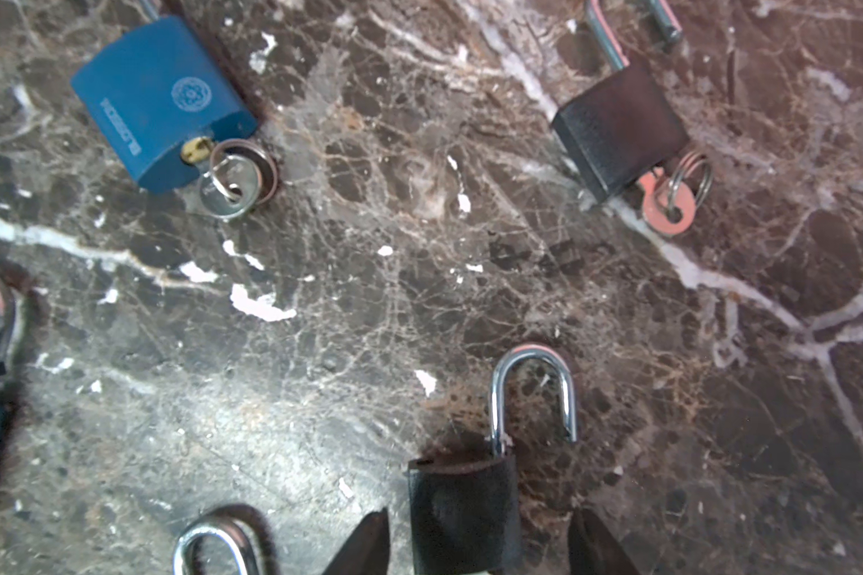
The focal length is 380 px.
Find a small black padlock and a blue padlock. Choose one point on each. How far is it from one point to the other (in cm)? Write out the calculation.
Small black padlock: at (464, 490), depth ≈ 10.5 cm
Blue padlock: at (157, 95), depth ≈ 10.7 cm
Gap across the image ≈ 13.6 cm
Depth gap = 10.7 − 10.5 = 0.2 cm
Total distance = √(gap across the image² + depth gap²) = √(13.6² + 0.2²) = 13.6 cm
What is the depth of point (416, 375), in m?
0.120
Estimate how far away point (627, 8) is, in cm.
12.3
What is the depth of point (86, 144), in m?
0.122
